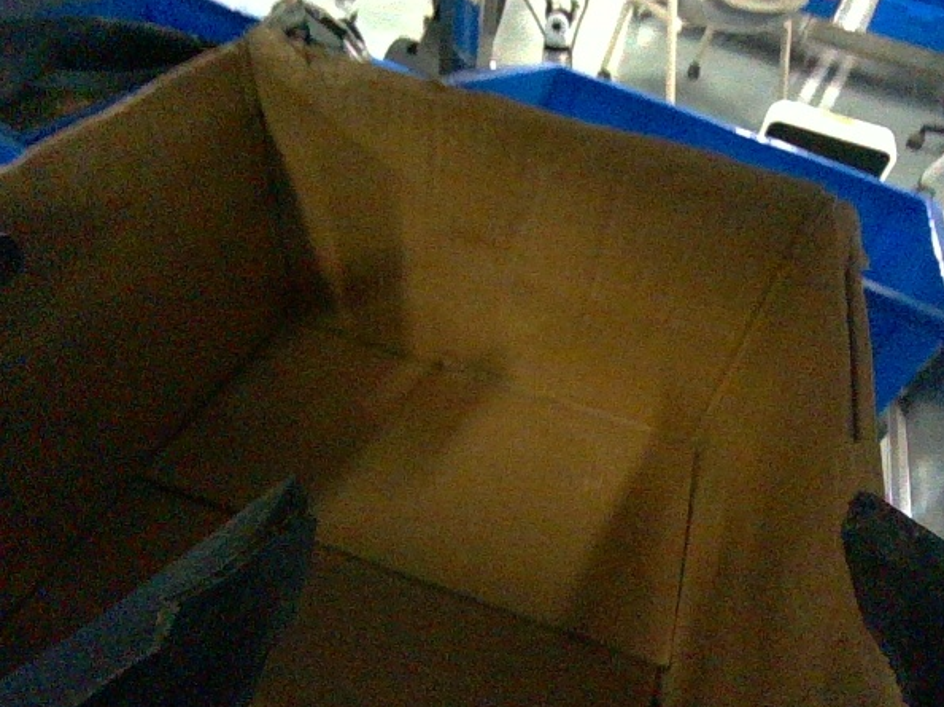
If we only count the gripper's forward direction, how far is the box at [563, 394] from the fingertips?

About 28.0 cm.

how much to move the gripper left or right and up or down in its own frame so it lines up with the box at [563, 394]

Right by 1.6 cm; down by 16.3 cm.

